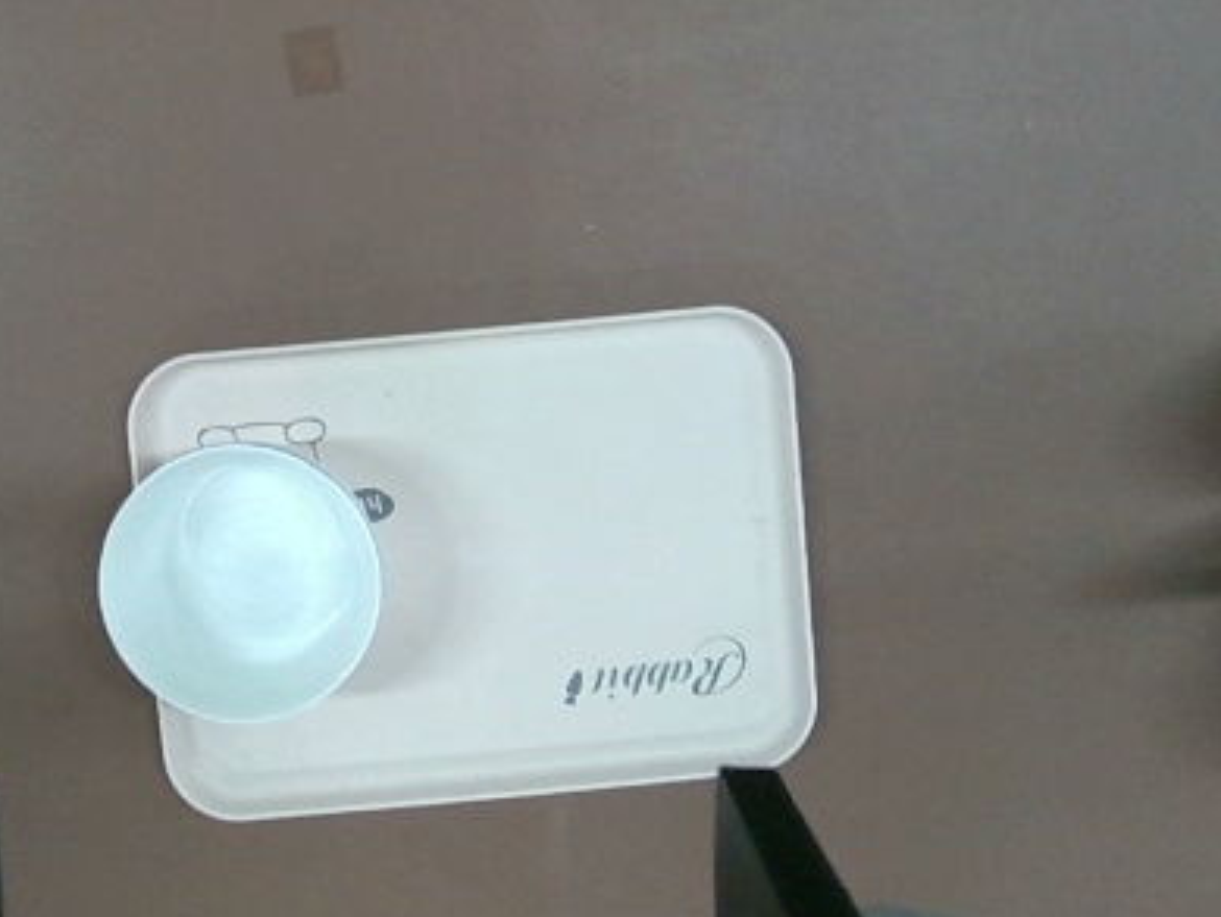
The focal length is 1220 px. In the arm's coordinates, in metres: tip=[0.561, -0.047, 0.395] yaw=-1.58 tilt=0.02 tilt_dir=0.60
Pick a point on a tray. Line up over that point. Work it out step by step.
Tray: pixel (577, 486)
Going straight down, the gripper lands at: (428, 408)
Offset right in the picture ≈ 0.068 m
Offset up in the picture ≈ -0.038 m
Picture right, in the arm's axes = (cos(yaw), sin(yaw)) = (cos(-1.58), sin(-1.58)) = (-0.009, -1.000)
Picture up, in the arm's axes = (-sin(yaw), cos(yaw)) = (1.000, -0.009)
Move = offset right × picture right + offset up × picture up = 0.068 × (-0.009, -1.000) + (-0.038) × (1.000, -0.009) = (-0.039, -0.068) m
Target = tip + move = (0.561, -0.047) + (-0.039, -0.068) = (0.522, -0.115) m
Distance to move = √((-0.039)² + (-0.068)²) = 0.078 m
Lined up before the move (within 0.02 m)? 0.078 ≥ 0.02, so no
